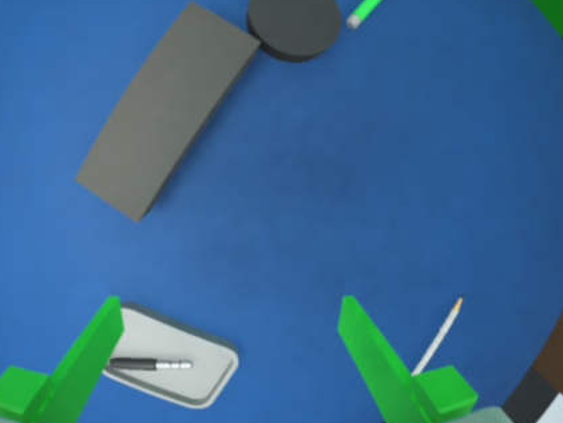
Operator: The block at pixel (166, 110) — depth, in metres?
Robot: 0.149 m.
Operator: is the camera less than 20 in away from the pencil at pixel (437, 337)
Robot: Yes.
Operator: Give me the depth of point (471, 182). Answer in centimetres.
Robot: 23.5 cm.
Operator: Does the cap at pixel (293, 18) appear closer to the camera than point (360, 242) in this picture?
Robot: Yes.
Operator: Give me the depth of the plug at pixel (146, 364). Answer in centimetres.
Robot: 20.4 cm.
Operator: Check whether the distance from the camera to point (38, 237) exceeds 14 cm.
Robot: Yes.
